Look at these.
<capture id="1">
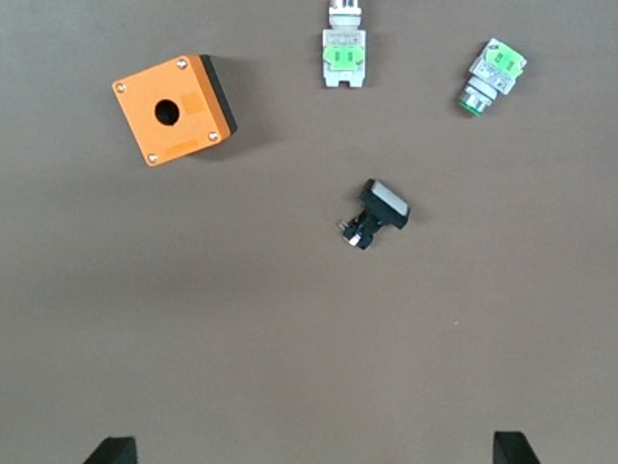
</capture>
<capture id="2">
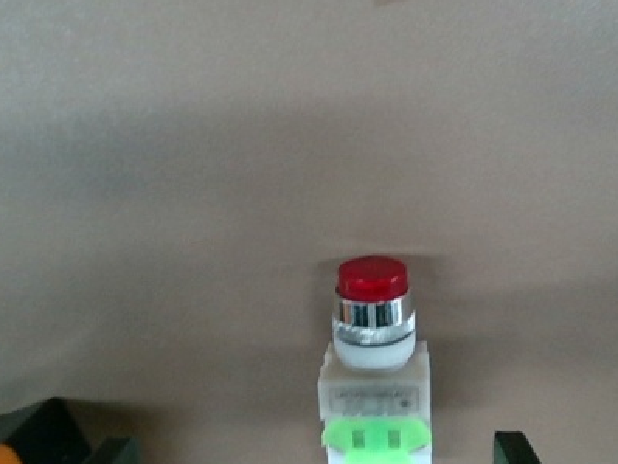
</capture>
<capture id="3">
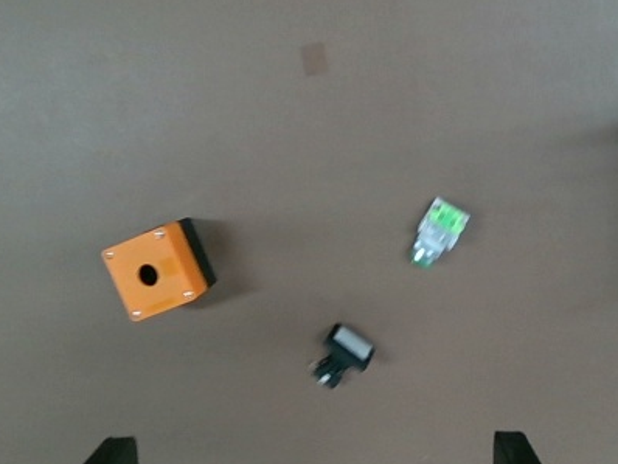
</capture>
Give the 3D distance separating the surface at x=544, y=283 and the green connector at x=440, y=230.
roughly 12.3 centimeters
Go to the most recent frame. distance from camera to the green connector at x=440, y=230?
roughly 57.1 centimeters
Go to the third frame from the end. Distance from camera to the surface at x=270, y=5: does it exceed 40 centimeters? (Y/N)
Y
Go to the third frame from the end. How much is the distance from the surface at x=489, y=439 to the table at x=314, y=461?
roughly 20.0 centimeters
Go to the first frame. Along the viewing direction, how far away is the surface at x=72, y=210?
roughly 62.5 centimeters
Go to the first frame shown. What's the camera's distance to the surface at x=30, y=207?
roughly 62.8 centimeters
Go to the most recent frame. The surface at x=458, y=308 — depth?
roughly 60.9 centimeters
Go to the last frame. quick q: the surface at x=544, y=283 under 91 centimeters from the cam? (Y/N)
Y
